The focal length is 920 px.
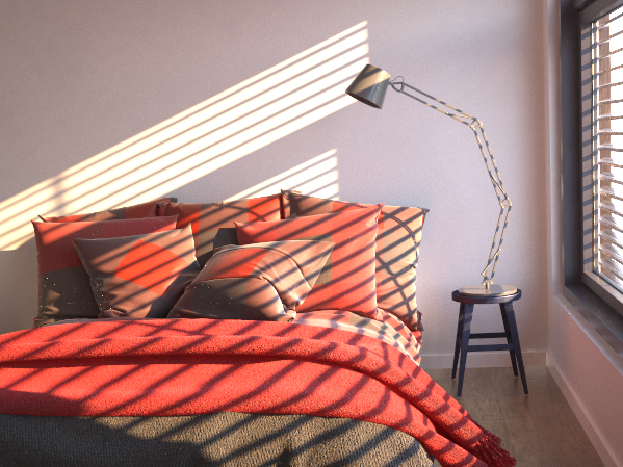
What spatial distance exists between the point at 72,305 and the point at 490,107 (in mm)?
2353

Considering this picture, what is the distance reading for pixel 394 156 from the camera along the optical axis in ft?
16.3

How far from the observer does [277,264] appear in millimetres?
4116

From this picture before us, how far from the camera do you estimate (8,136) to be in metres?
5.16

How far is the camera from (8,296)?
5266 mm

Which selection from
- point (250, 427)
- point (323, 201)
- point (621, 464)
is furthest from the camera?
point (323, 201)

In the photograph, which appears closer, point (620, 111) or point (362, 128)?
point (620, 111)

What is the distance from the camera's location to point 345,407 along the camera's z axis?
285cm

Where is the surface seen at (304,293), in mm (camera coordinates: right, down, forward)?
(-34, 275, 4190)

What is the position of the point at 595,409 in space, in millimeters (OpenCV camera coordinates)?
(1129, 702, 3699)

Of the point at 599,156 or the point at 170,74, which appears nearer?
the point at 599,156

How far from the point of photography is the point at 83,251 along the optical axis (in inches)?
173

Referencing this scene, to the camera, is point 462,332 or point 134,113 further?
point 134,113

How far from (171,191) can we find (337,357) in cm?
232

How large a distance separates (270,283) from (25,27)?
2.21 meters

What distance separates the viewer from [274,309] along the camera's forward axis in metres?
3.92

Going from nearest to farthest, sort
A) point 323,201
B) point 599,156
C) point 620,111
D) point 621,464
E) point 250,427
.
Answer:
point 250,427, point 621,464, point 620,111, point 599,156, point 323,201

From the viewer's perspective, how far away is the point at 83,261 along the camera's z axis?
4.39 meters

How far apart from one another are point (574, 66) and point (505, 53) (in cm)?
40

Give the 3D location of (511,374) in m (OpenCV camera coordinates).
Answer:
(1.04, 0.74, 4.83)

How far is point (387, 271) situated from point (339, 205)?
457mm

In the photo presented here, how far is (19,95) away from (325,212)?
1.88m

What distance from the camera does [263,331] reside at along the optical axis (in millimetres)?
3412
